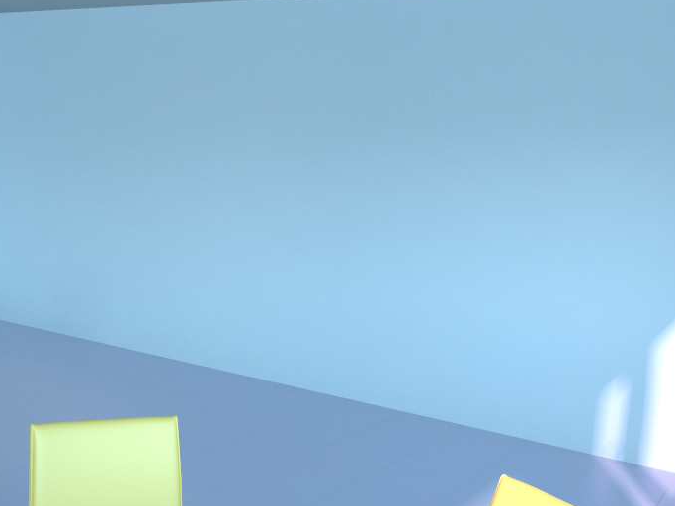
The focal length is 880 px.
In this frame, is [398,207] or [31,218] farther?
[31,218]

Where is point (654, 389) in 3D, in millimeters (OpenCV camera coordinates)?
(1610, 695, 4436)

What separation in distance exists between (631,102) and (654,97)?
4.7 inches

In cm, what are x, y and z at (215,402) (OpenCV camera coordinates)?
(-71, 87, 507)

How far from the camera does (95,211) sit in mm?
6620

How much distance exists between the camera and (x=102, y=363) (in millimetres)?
5902

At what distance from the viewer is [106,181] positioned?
6549mm

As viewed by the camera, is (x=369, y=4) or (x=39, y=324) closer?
(x=369, y=4)

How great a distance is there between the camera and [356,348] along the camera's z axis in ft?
17.7

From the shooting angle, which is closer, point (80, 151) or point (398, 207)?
point (398, 207)

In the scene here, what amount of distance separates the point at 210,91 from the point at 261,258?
1.22 meters

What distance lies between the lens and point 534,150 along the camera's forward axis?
489 cm

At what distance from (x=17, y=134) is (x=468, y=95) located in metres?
3.88

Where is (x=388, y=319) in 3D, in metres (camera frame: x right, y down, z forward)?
(0.31, 0.40, 5.26)

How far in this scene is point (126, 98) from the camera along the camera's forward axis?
6.41 m

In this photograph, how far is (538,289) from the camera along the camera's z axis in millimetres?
4787

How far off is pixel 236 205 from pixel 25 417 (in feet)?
6.77

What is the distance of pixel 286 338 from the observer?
5.67 m

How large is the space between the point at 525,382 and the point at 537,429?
26cm

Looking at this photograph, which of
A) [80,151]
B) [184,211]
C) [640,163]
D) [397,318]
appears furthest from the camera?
[80,151]

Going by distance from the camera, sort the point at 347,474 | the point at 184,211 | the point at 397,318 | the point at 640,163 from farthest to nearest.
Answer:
the point at 184,211
the point at 397,318
the point at 640,163
the point at 347,474

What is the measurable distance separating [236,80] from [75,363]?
86.0 inches

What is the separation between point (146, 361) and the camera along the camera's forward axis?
6.08 metres
